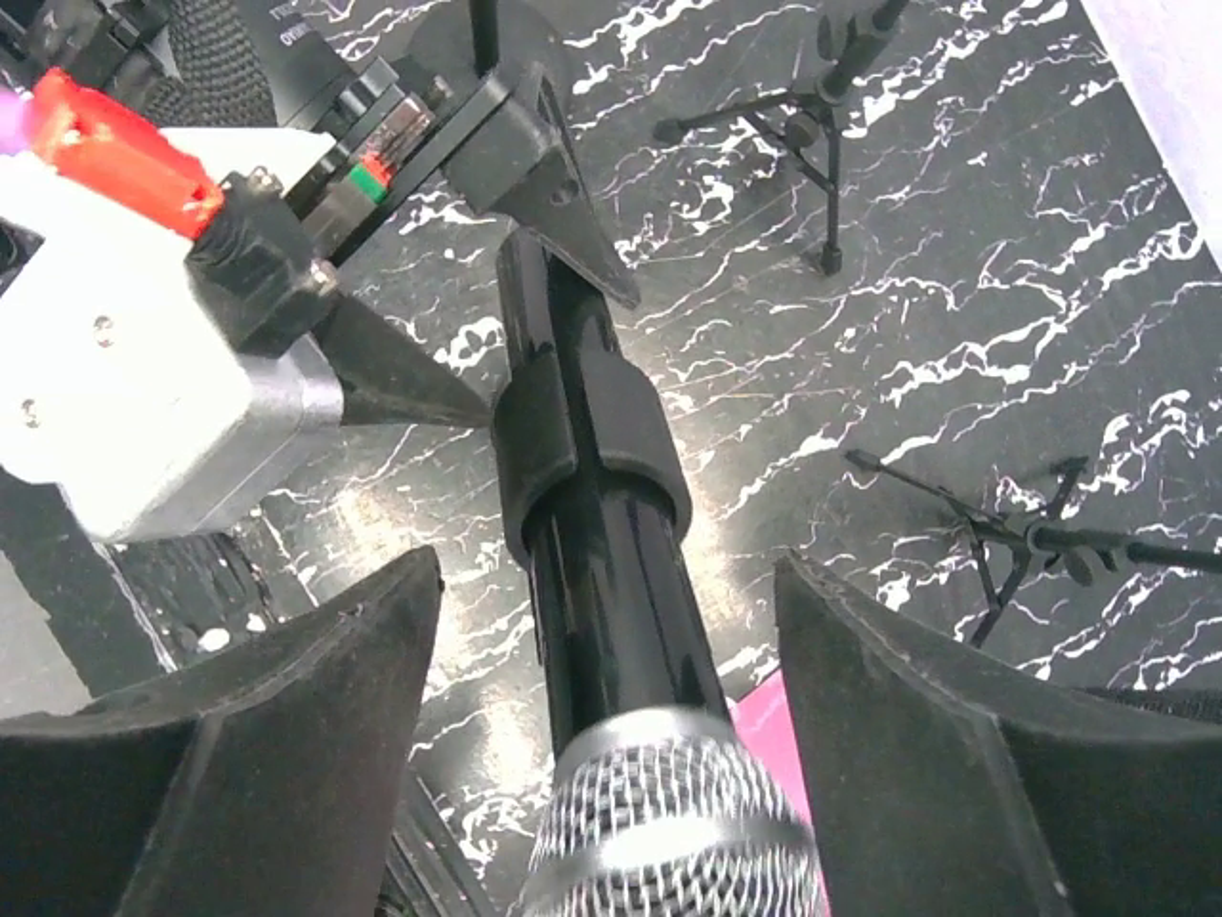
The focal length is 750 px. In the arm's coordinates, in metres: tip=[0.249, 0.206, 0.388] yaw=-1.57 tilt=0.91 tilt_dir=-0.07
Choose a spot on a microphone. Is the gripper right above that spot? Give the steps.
Microphone: at (596, 447)
Where the gripper would land: (560, 517)
Error right in the picture ≈ 0.000 m
Error up in the picture ≈ 0.026 m
Picture right, in the arm's axes = (cos(yaw), sin(yaw)) = (cos(-1.57), sin(-1.57)) = (0.001, -1.000)
Picture up, in the arm's axes = (-sin(yaw), cos(yaw)) = (1.000, 0.001)
Move = error right × picture right + error up × picture up = 0.000 × (0.001, -1.000) + 0.026 × (1.000, 0.001) = (0.026, 0.000) m
New position = tip + move = (0.249, 0.206) + (0.026, 0.000) = (0.275, 0.206) m
Distance to move = √(0.026² + 0.000²) = 0.026 m
Lined up (within 0.02 m)? 0.026 ≥ 0.02, so no
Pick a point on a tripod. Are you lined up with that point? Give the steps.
Tripod: at (1093, 554)
Where the gripper would land: (560, 517)
Error right in the picture ≈ 0.274 m
Error up in the picture ≈ -0.016 m
Picture right, in the arm's axes = (cos(yaw), sin(yaw)) = (cos(-1.57), sin(-1.57)) = (0.001, -1.000)
Picture up, in the arm's axes = (-sin(yaw), cos(yaw)) = (1.000, 0.001)
Move = error right × picture right + error up × picture up = 0.274 × (0.001, -1.000) + (-0.016) × (1.000, 0.001) = (-0.016, -0.274) m
New position = tip + move = (0.249, 0.206) + (-0.016, -0.274) = (0.233, -0.068) m
Distance to move = √((-0.016)² + (-0.274)²) = 0.274 m
Lined up (within 0.02 m)? 0.274 ≥ 0.02, so no
